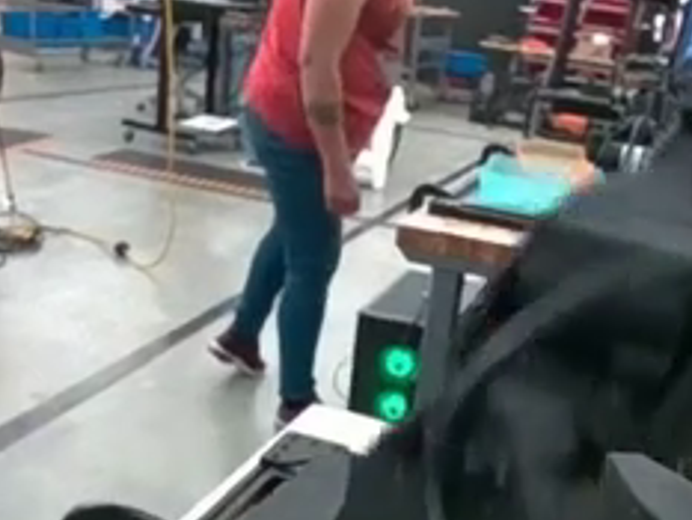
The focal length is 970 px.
Operator: How much is the distance from the spot at (x=435, y=260) to the spot at (x=34, y=307), in meters? A rough figure will do.
Robot: 2.2 m
Operator: Say the depth of the spot at (x=60, y=399). (Unit: meters) A rough figure will do.
Robot: 2.9 m
Operator: Measure the spot at (x=435, y=289) to the spot at (x=684, y=141), straight line. (Unit: meters) A rough figure will do.
Robot: 1.6 m
Operator: Which is the far one, the spot at (x=152, y=301) or the spot at (x=684, y=141)?
Robot: the spot at (x=152, y=301)
